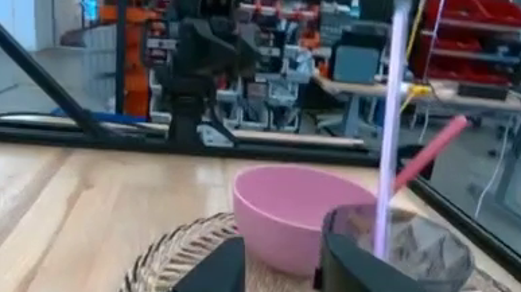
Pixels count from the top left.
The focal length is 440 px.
Projected onto the approach axis, the distance from the fingertips to the pink straw comes to 280 millimetres.
The camera sees the pink bowl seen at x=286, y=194 at a depth of 481 millimetres.
Compared with the fingertips, the pink bowl sits off to the side by 43 millimetres right.
